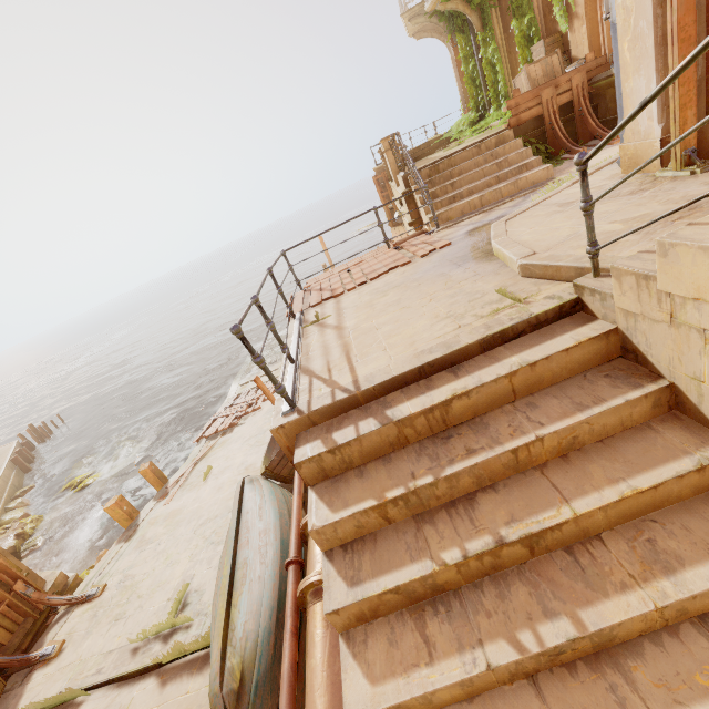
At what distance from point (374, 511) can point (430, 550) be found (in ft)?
1.55

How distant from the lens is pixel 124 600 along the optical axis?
738cm

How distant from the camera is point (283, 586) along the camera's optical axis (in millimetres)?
4816

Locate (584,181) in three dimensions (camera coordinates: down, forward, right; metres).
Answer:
(-1.33, 2.72, 1.77)

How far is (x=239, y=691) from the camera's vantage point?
3779 mm

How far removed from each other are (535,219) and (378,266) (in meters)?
2.91

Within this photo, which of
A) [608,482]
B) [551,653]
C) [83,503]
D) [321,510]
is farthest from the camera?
[83,503]

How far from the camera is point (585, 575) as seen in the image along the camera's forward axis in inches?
86.9

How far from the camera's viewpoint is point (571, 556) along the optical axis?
2326mm

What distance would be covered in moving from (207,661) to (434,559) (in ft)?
16.8

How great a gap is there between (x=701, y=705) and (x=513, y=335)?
245 centimetres

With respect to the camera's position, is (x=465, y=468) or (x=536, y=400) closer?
(x=465, y=468)

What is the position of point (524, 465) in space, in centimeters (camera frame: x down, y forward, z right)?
(85, 270, 129)

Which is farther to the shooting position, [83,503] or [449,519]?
[83,503]

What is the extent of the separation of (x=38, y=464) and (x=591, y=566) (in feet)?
117

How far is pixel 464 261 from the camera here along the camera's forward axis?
5.27 metres

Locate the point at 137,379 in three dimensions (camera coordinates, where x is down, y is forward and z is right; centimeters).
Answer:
(278, 3959, -2419)

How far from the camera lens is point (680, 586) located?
1985 mm

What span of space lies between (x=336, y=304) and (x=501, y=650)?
16.4 ft

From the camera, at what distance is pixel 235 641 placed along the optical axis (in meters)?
4.20

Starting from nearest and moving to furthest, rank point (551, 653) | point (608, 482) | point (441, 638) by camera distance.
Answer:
1. point (551, 653)
2. point (441, 638)
3. point (608, 482)

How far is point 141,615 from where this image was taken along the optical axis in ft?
22.2

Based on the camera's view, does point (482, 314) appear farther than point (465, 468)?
Yes
